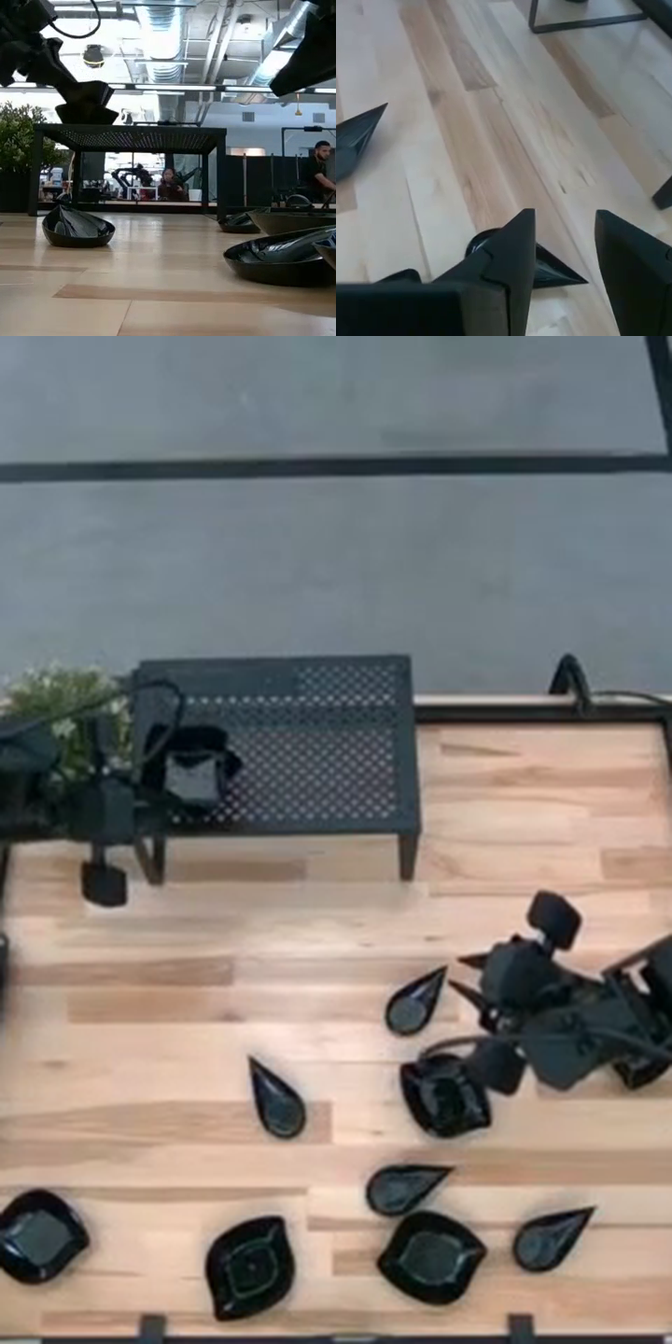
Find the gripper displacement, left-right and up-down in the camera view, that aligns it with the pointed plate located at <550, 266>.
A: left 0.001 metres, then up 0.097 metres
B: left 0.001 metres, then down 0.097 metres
B
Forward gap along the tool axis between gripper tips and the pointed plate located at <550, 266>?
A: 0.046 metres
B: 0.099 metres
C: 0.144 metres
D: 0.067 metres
B
